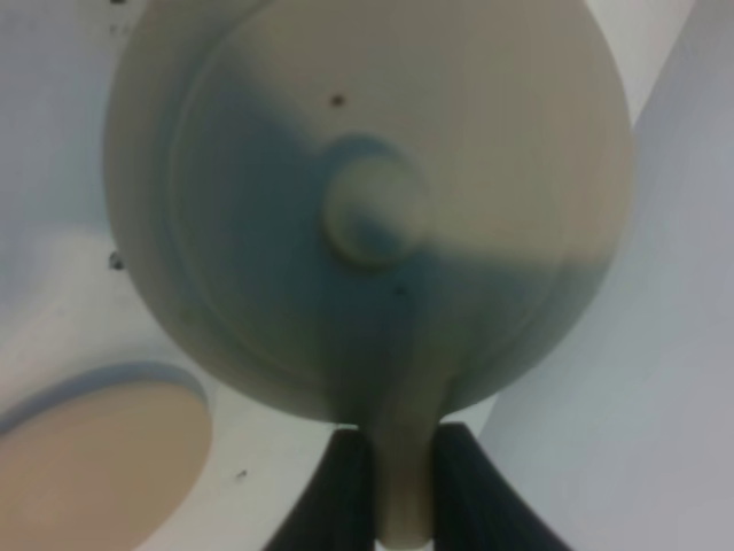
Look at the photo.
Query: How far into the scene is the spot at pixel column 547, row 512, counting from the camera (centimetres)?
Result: 55.5 cm
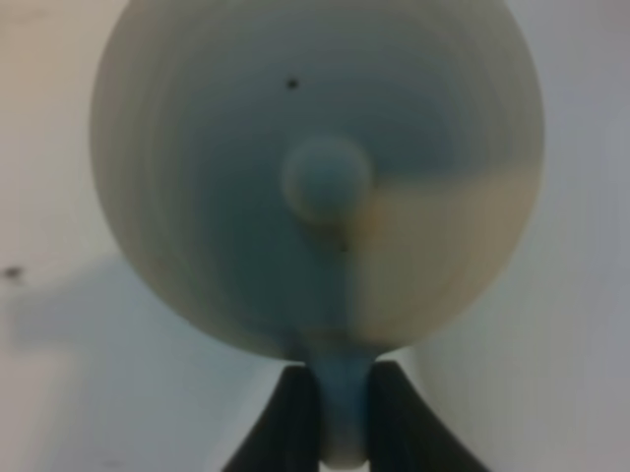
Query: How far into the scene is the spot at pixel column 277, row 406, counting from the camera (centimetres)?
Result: 9.9 cm
